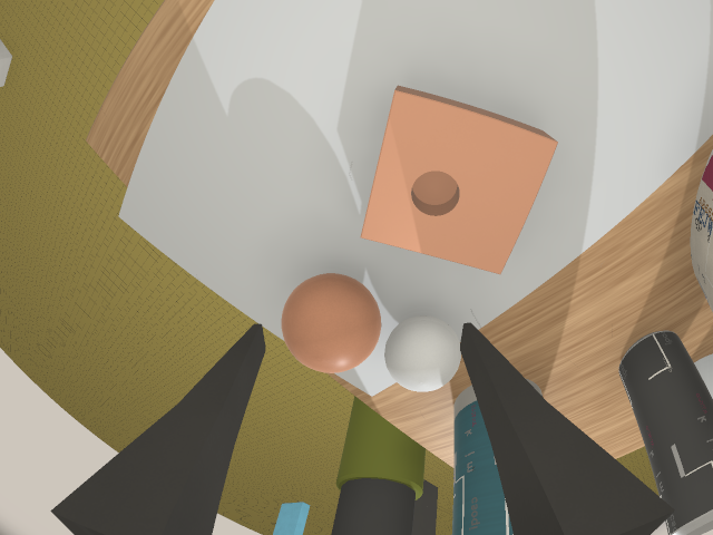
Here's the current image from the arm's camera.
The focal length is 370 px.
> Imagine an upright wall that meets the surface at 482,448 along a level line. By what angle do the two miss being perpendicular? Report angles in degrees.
90 degrees.
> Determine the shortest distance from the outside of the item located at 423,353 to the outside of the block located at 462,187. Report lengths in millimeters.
40 millimetres.
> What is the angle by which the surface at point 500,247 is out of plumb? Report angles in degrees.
90 degrees.
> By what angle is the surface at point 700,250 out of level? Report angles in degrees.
79 degrees.
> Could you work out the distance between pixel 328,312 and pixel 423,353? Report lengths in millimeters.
53 millimetres.
